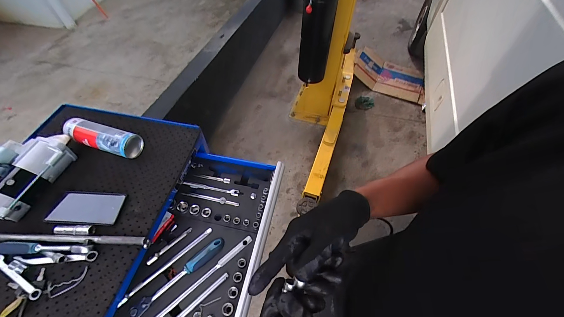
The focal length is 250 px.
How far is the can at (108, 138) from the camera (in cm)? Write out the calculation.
Edge pixels: (62, 126), (143, 149)
True size across the view ≈ 22.7 cm
Apparent size = √((143 − 62)² + (149 − 126)²) = 84 px
Distance = focal length × true size ÷ apparent size = 250 × 22.7 ÷ 84 = 67.6 cm
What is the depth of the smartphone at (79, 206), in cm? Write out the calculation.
Edge pixels: (44, 220), (125, 195)
True size across the view ≈ 20.0 cm
Apparent size = √((125 − 44)² + (220 − 195)²) = 85 px
Distance = focal length × true size ÷ apparent size = 250 × 20.0 ÷ 85 = 58.8 cm
